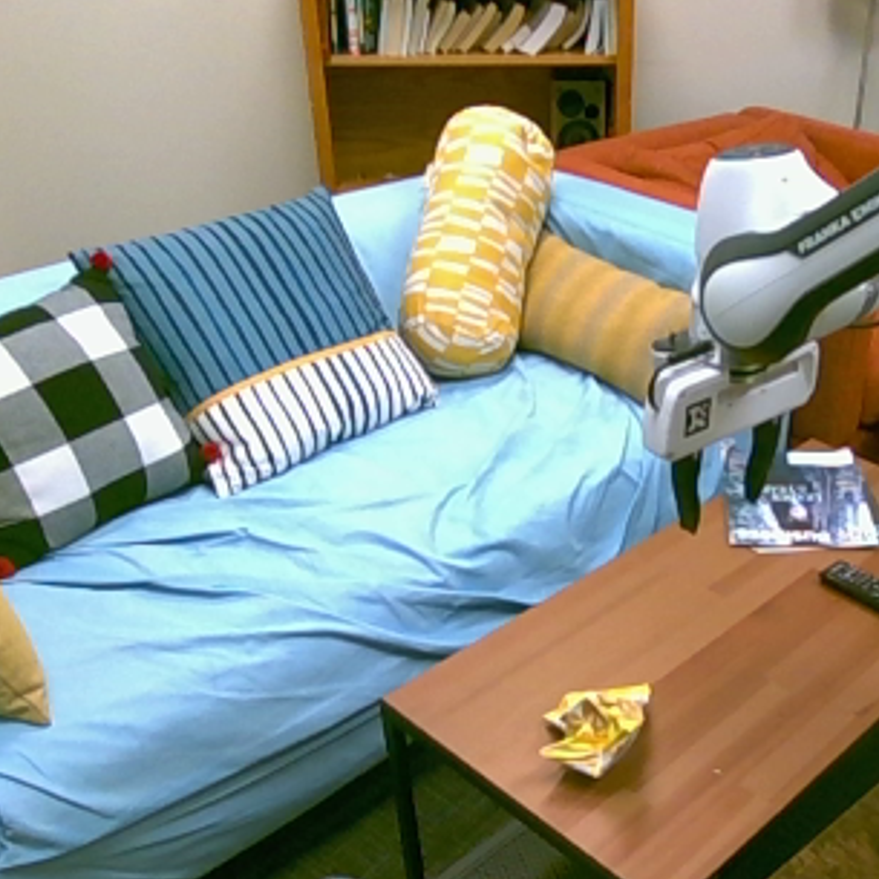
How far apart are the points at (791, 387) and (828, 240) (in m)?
0.302
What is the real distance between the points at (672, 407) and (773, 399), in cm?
13.5
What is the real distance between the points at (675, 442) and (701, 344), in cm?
8.8
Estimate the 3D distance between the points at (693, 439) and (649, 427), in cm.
4.2
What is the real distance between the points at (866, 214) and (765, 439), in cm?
35.9
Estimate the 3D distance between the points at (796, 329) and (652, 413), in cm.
19.6
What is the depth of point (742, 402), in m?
1.039
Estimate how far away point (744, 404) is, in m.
1.044
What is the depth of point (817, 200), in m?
0.892
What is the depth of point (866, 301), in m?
0.892
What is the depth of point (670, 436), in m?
0.994
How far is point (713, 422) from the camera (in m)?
1.024
